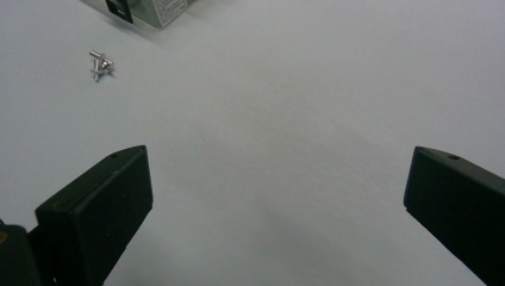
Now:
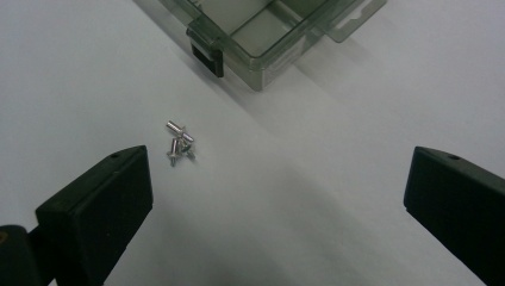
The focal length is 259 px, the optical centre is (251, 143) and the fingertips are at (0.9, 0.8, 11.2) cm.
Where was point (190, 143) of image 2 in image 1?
[109, 64]
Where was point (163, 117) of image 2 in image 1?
[88, 51]
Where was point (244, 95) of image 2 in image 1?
[150, 33]
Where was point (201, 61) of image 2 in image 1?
[116, 14]
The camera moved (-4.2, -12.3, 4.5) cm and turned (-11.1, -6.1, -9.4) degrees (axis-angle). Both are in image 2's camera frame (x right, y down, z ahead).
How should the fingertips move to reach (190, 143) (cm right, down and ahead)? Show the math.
Match in image 1: (109, 64)
Lens distortion: small
Without the rotation = (109, 64) rotated by (11.1, 6.1, 9.4) degrees = (151, -11)
Shift in y = -11 - 143 = -154 px
Pixels from centre = -11 - 143 = -154 px
Depth = (focal length * move down - pixels from centre * move ahead) / shift = (259 * (-12.3) - (-154) * 4.5) / (-154) = (-3185.7 - (-693)) / (-154) = -2492.7 / (-154) = 16.2 cm
Right of the camera = (x - centre x) * depth / focal length = (190 - 251) * 16.2 / 259 = -3.8 cm
Down from the camera = (y - centre y) * depth / focal length = (143 - 143) * 16.2 / 259 = 0.0 cm
From the fingertips = (right, down, depth) - fingertips = (-3.8, 0.0, 16.2) - (0.9, 0.8, 11.2) = (-4.7, -0.8, 5.0) cm
Between the fingers? no
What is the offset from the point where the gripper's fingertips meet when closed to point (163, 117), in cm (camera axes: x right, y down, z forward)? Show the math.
Match in image 1: (88, 51)
Lens distortion: small
Without the rotation = (88, 51) rotated by (11.1, 6.1, 9.4) degrees = (132, -28)
Shift in y = -28 - 117 = -145 px
Pixels from centre = -28 - 143 = -171 px
Depth = (focal length * move down - pixels from centre * move ahead) / shift = (259 * (-12.3) - (-171) * 4.5) / (-145) = (-3185.7 - (-769.5)) / (-145) = -2416.2 / (-145) = 16.7 cm
Right of the camera = (x - centre x) * depth / focal length = (163 - 251) * 16.7 / 259 = -5.7 cm
Down from the camera = (y - centre y) * depth / focal length = (117 - 143) * 16.7 / 259 = -1.7 cm
From the fingertips = (right, down, depth) - fingertips = (-5.7, -1.7, 16.7) - (0.9, 0.8, 11.2) = (-6.6, -2.5, 5.5) cm
Between the fingers? no
